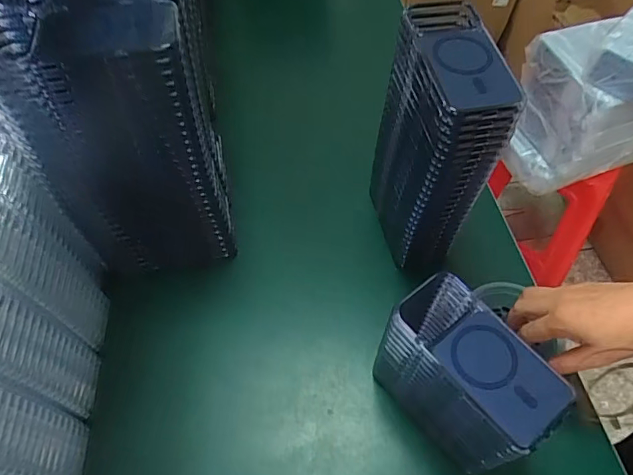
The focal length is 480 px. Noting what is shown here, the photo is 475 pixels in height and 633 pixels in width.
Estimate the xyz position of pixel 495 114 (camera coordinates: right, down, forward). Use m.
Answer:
(0.153, -0.105, 0.402)

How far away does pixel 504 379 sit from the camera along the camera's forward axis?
386mm

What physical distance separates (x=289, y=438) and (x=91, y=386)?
0.222 m

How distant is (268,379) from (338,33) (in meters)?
0.759

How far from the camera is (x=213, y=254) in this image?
64.8 cm

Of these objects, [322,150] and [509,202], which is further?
[509,202]

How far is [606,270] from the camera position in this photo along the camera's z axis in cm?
152.9

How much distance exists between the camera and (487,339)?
1.330 feet

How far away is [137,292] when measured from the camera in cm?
62.9

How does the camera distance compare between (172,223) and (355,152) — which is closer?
(172,223)

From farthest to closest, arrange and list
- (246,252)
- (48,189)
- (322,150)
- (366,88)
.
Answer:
(322,150) > (366,88) > (246,252) > (48,189)

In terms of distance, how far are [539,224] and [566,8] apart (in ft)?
2.654

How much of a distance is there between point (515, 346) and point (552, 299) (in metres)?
0.096

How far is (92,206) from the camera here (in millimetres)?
561

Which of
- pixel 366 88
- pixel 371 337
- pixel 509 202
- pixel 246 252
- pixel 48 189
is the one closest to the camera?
pixel 48 189

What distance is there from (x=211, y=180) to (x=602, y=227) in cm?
133.7

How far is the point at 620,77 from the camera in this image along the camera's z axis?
0.818 m

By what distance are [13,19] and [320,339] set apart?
44.9cm

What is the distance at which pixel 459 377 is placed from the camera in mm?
387

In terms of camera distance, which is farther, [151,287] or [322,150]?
[322,150]

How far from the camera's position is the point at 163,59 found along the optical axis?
41.8cm

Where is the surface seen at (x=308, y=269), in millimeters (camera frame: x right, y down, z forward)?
(-11, 44, 669)

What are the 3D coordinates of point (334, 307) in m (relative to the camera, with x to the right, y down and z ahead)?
(0.023, 0.090, 0.622)
